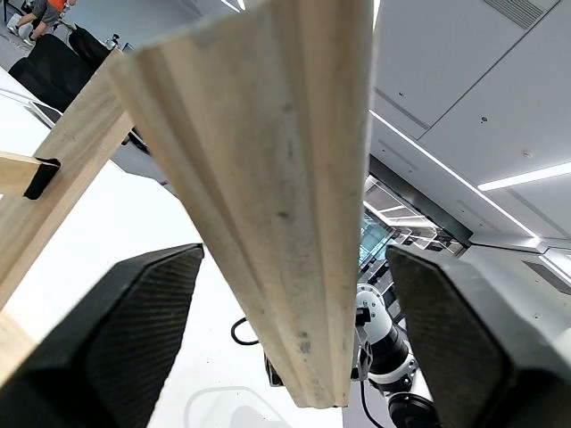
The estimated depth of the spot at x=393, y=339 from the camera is 33 centimetres.
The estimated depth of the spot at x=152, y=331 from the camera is 7 centimetres.
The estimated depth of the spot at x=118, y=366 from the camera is 5 centimetres.
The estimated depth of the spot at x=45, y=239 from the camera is 20 centimetres.
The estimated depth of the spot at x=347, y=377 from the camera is 15 centimetres.
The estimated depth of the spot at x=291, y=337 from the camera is 11 centimetres.
